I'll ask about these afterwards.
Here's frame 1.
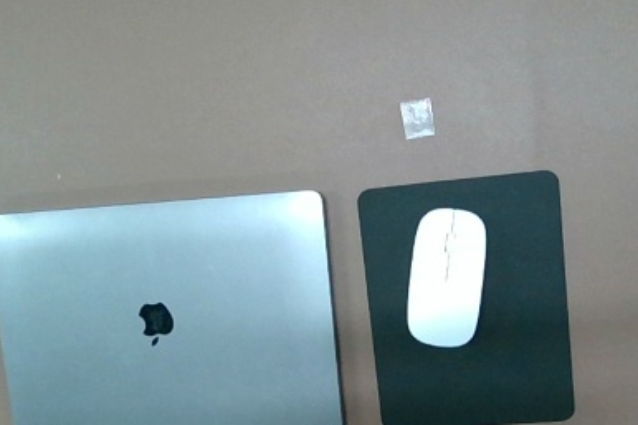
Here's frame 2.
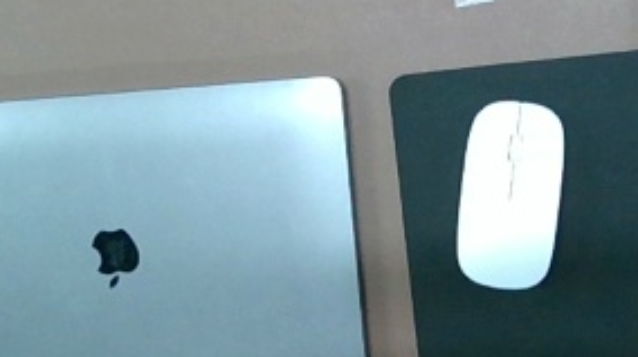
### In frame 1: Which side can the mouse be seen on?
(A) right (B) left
A

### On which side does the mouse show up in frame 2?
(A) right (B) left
A

